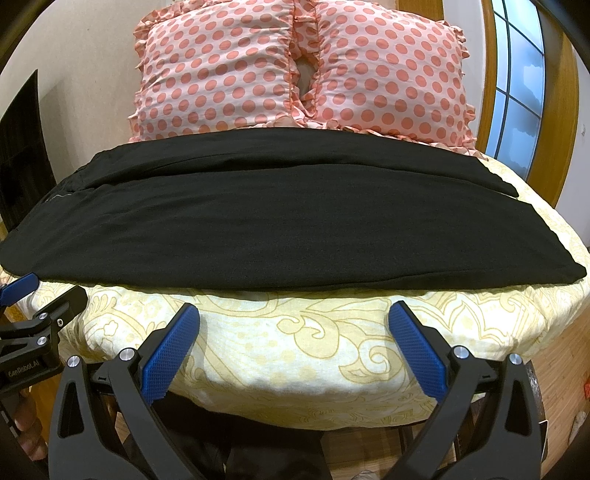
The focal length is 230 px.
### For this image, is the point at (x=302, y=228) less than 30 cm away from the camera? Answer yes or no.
yes

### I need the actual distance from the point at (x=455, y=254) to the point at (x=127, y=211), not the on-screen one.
roughly 30.7 cm

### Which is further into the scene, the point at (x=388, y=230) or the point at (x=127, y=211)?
the point at (x=127, y=211)

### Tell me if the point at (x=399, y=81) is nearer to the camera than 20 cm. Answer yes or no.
no

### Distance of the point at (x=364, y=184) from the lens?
roughly 21.5 cm

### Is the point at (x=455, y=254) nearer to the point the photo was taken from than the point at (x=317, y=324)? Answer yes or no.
no

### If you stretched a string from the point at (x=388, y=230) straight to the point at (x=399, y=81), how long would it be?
roughly 40.8 cm

